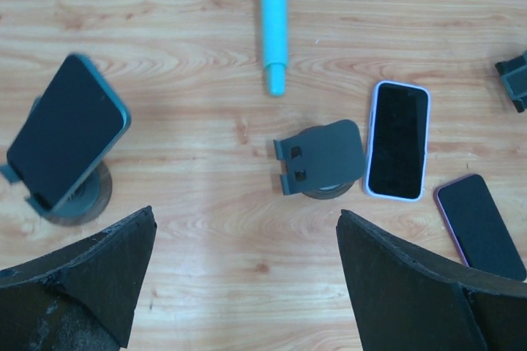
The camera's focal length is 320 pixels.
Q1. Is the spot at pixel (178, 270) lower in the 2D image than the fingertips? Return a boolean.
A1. True.

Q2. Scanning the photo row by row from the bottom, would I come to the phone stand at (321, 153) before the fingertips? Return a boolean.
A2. False.

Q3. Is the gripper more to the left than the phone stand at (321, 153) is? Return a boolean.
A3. true

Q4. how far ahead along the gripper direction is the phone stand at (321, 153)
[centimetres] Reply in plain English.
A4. Depth-wise, along the approach, the phone stand at (321, 153) lies in front of the fingers by 16.6 centimetres.

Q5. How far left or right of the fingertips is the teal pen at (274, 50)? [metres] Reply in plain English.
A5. Taken left-right from the claw, the teal pen at (274, 50) is located 0.031 metres right.

